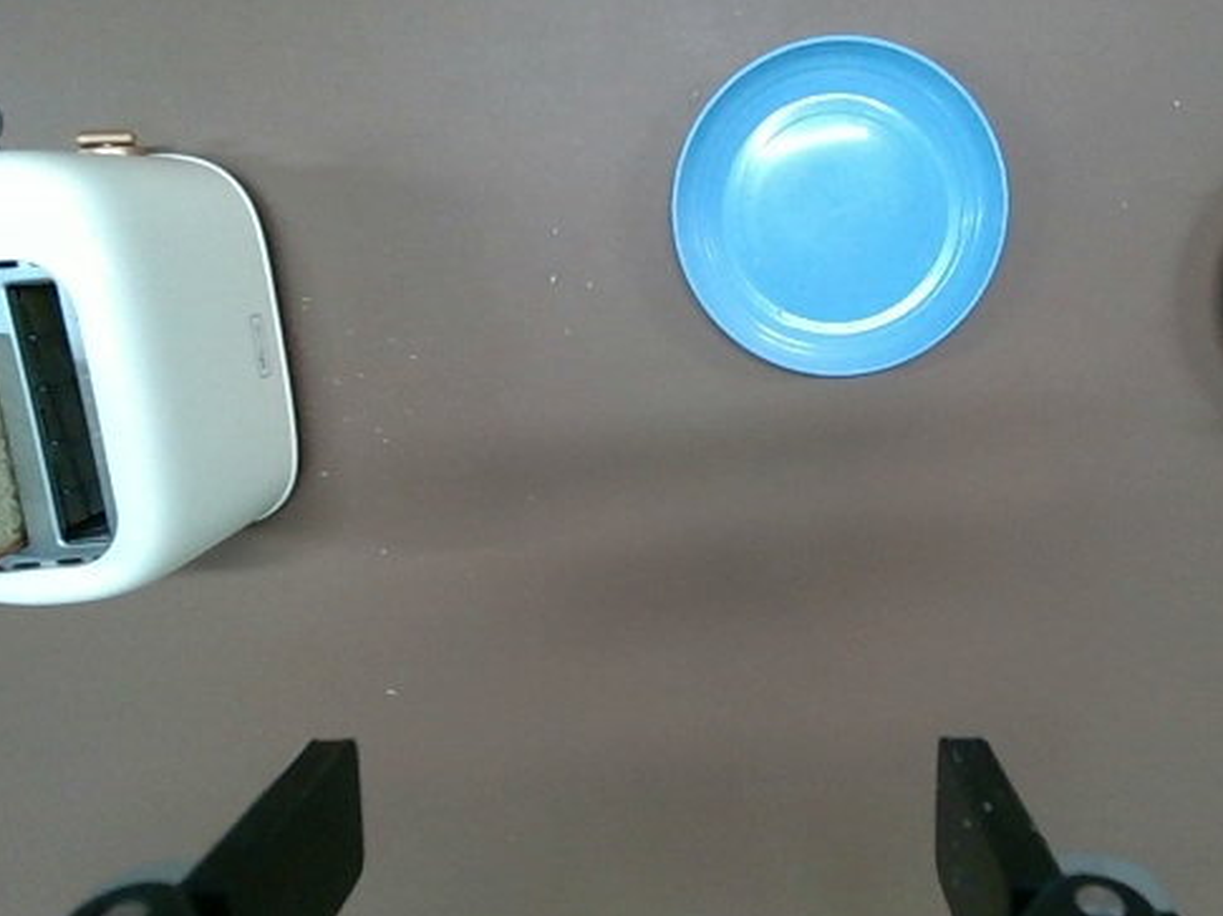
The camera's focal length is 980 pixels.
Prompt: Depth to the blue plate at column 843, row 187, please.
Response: About 59.2 cm

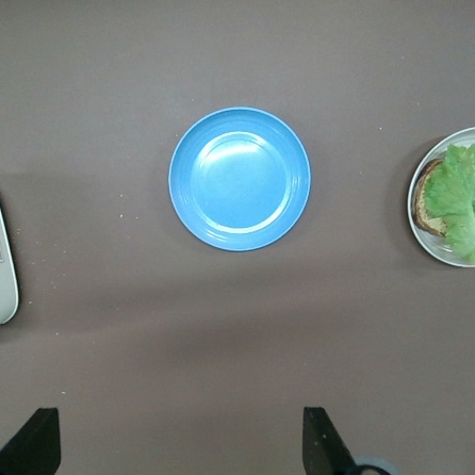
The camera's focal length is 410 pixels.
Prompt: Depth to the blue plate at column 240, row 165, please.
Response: About 59.0 cm

